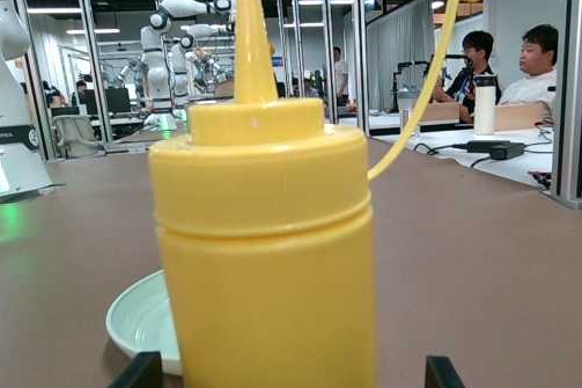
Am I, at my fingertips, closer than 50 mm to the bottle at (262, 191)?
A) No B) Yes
A)
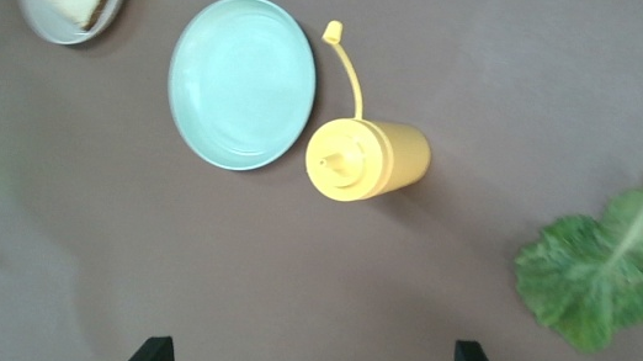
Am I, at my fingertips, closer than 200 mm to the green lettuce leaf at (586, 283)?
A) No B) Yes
A)
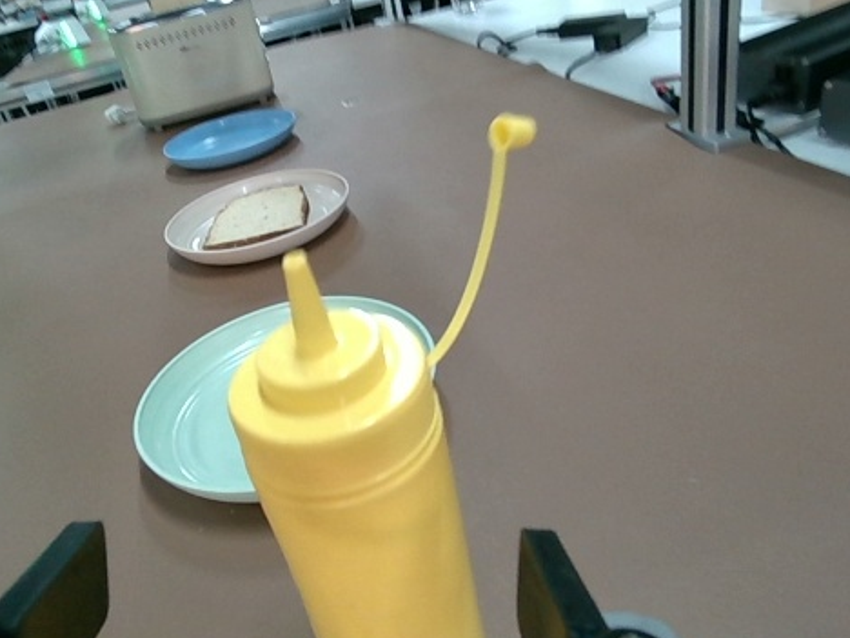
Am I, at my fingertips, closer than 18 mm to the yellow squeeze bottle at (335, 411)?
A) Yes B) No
B)
